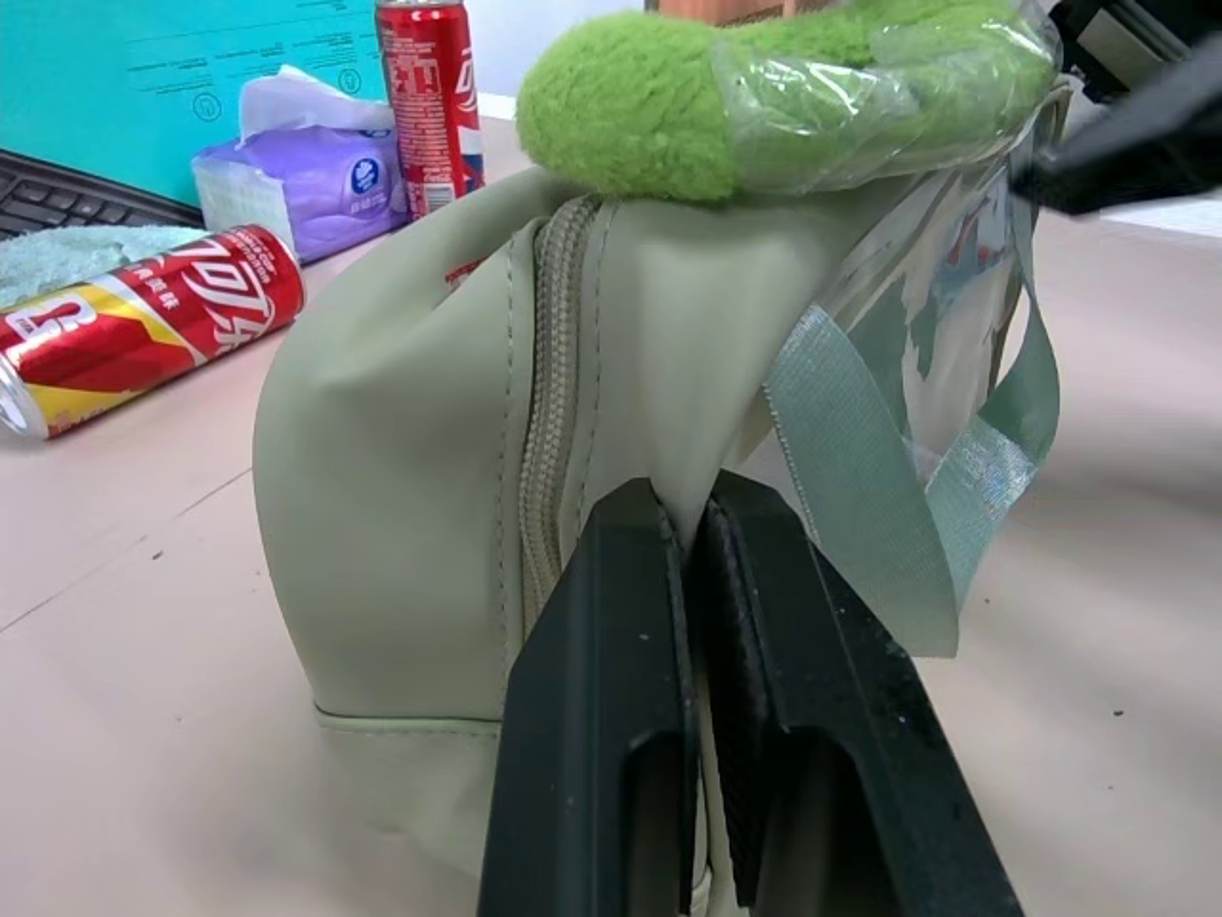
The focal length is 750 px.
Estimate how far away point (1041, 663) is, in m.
0.23
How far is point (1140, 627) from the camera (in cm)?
24.2
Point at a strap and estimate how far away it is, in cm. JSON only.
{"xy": [909, 543], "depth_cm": 11.7}
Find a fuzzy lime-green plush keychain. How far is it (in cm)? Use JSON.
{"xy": [642, 106], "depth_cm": 9.4}
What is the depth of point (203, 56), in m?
0.48
